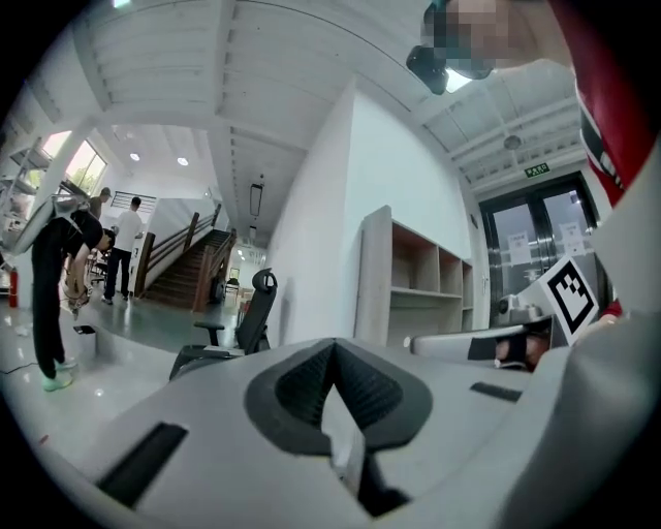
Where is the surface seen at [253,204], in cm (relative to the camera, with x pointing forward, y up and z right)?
(274.7, 115.8, -152.4)

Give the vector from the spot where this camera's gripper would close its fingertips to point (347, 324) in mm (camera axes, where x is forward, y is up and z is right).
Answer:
(376, -148, 44)

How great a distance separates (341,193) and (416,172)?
0.659 m

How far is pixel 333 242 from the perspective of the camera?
57.4cm

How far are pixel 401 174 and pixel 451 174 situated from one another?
3.702ft

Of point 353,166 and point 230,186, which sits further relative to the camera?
point 230,186

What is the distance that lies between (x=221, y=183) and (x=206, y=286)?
194.5cm

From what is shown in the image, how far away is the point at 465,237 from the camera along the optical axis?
44.98 inches

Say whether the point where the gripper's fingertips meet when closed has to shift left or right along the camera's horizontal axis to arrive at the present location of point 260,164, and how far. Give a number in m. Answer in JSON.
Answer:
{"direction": "left", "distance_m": 1.151}

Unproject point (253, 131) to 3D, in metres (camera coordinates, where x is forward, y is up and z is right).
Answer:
(1.388, 1.547, -0.916)

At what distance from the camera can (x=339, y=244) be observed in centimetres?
52.7

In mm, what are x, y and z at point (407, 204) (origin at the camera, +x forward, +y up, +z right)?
(732, 308, 393)

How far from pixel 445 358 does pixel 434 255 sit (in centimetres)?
59.0

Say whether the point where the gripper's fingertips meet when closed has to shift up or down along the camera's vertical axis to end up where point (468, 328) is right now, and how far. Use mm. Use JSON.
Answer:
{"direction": "down", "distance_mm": 363}

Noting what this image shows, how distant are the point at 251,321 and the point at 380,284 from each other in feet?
2.937

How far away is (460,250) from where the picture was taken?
40.41 inches

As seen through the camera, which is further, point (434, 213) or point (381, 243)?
point (434, 213)

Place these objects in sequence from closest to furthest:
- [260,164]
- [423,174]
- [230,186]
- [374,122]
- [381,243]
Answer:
[381,243] < [374,122] < [423,174] < [260,164] < [230,186]

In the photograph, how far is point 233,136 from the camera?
1573mm

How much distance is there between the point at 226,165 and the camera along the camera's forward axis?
200.4 centimetres

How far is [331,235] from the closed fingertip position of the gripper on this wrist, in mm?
519

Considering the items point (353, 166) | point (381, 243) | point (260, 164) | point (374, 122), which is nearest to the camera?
point (381, 243)

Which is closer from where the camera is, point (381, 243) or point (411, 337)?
point (381, 243)

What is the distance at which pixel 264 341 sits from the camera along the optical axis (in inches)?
66.84

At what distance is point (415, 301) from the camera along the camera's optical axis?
0.654m

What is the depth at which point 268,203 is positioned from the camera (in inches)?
128.02

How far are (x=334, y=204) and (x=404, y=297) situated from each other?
1.618ft
